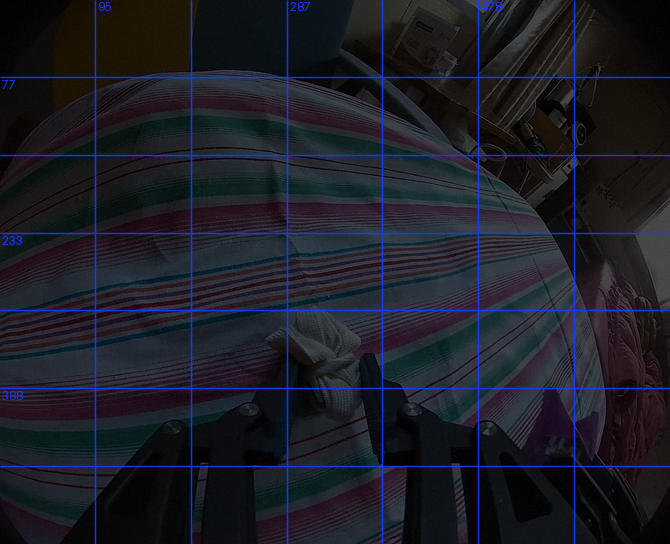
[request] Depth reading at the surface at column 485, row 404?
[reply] about 15.7 cm
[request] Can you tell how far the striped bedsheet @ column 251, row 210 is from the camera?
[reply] about 15.0 cm
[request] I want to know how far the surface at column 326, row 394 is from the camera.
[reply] about 10.6 cm
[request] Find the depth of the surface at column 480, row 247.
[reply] about 22.6 cm
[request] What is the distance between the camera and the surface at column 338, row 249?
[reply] about 16.7 cm
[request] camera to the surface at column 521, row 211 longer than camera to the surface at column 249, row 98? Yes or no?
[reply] yes
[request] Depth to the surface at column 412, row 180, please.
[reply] about 22.7 cm
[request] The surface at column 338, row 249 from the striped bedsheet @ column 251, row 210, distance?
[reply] about 6.2 cm
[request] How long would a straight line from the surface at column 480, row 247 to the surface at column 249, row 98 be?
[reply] about 24.8 cm
